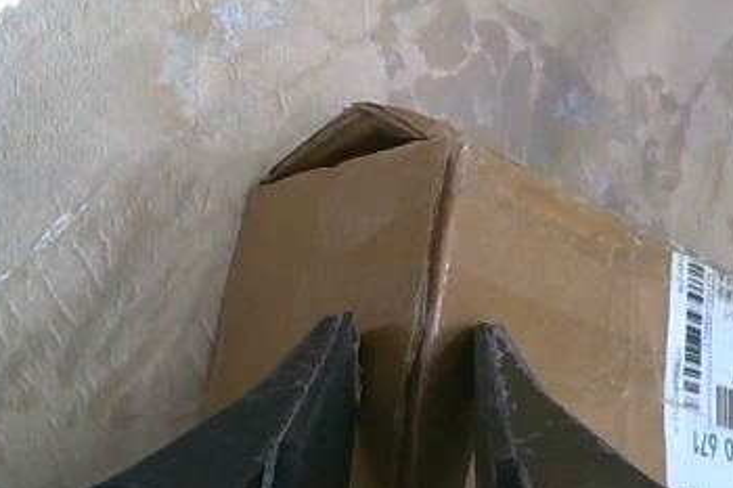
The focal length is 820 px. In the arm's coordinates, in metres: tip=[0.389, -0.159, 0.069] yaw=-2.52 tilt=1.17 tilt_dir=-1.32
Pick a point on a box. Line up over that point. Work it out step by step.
Box: pixel (390, 218)
Spot straight below the gripper: (412, 338)
Gap right in the image ≈ -0.003 m
Gap up in the image ≈ 0.022 m
Image right, in the arm's axes = (cos(yaw), sin(yaw)) = (cos(-2.52), sin(-2.52)) = (-0.813, -0.582)
Image up, in the arm's axes = (-sin(yaw), cos(yaw)) = (0.582, -0.813)
Move = gap right × image right + gap up × image up = -0.003 × (-0.813, -0.582) + 0.022 × (0.582, -0.813) = (0.015, -0.016) m
New position = tip + move = (0.389, -0.159) + (0.015, -0.016) = (0.404, -0.175) m
Length of the move = √(0.015² + (-0.016)²) = 0.022 m
Lined up already (within 0.02 m)? 0.022 ≥ 0.02, so no
